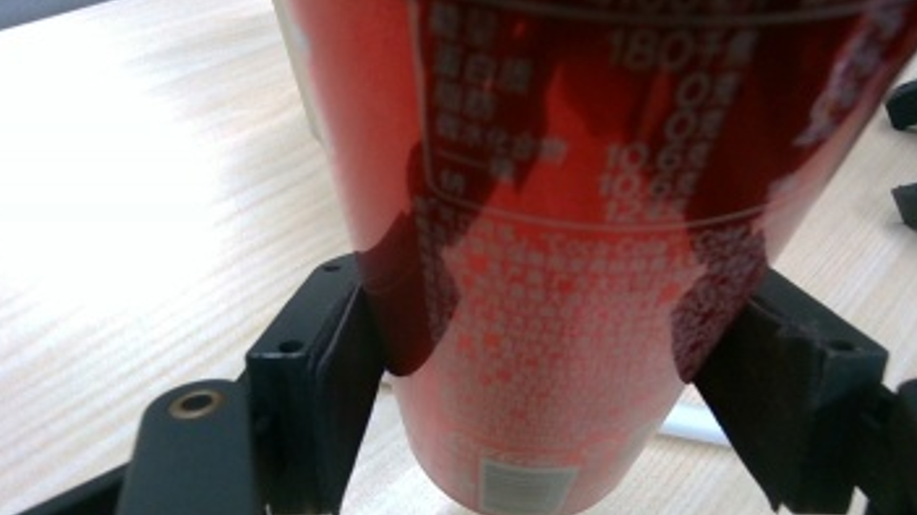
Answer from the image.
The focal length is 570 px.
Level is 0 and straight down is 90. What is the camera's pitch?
50°
